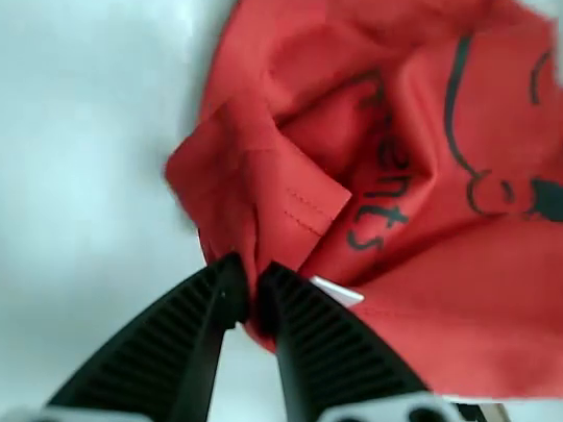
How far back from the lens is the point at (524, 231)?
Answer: The point at (524, 231) sits about 19 centimetres away.
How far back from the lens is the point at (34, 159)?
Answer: 19 centimetres from the camera.
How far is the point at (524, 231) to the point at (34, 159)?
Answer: roughly 20 centimetres
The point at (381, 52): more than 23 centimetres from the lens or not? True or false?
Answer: False
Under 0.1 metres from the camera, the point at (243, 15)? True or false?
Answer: False
